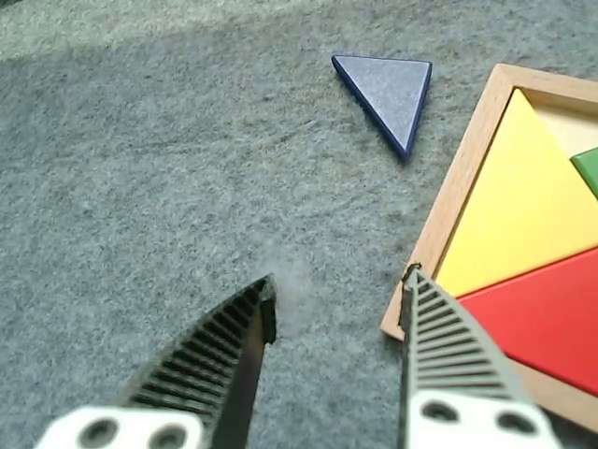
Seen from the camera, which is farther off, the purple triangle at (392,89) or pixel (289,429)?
the purple triangle at (392,89)
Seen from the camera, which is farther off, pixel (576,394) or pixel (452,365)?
pixel (576,394)
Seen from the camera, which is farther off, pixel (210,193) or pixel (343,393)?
pixel (210,193)
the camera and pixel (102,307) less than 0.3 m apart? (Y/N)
Y
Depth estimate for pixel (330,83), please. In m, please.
0.208 m
